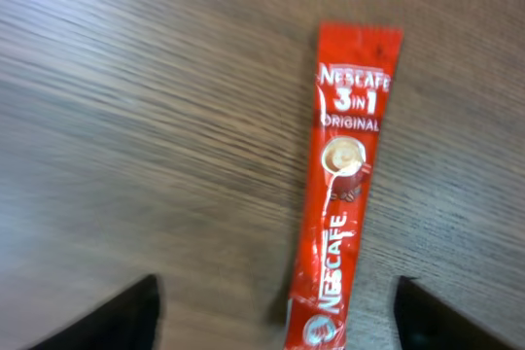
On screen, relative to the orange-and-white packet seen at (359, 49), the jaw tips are lower.
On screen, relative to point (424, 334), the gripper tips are higher.
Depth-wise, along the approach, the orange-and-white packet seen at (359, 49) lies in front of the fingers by 6.4 centimeters.
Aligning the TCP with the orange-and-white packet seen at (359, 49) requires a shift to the right.
